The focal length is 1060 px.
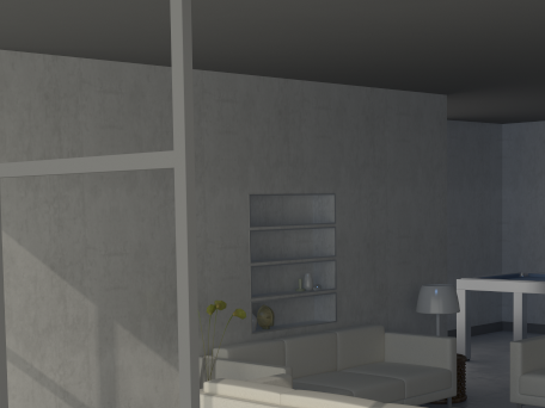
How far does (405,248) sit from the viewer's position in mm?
8768

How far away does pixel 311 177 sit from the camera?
312 inches

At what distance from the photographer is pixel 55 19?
509 centimetres

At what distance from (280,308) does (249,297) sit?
1.97 feet

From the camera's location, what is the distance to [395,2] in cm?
488

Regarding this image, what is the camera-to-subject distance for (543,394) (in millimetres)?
7325

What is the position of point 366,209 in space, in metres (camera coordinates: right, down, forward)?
(0.74, 0.05, 8.39)

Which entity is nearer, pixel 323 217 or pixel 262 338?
pixel 262 338

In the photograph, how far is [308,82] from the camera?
25.9 feet

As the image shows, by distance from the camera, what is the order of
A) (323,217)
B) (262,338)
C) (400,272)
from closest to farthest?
(262,338), (323,217), (400,272)

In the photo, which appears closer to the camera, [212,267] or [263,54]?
[263,54]

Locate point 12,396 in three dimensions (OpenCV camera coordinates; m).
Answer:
(-1.50, 1.11, 6.00)

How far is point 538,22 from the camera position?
5503 millimetres

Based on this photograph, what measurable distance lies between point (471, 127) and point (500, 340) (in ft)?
8.16

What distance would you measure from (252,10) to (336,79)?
9.58ft

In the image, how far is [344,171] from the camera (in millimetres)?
8205

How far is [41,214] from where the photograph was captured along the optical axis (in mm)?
6177

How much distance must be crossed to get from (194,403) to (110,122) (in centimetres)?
377

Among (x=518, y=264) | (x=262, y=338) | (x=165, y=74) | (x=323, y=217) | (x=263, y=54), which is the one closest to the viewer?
(x=263, y=54)

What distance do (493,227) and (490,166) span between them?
726 millimetres

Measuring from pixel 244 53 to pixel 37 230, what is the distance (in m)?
1.61

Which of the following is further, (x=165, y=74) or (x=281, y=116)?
(x=281, y=116)

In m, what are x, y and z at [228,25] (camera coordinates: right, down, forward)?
(-0.22, -0.89, 5.38)
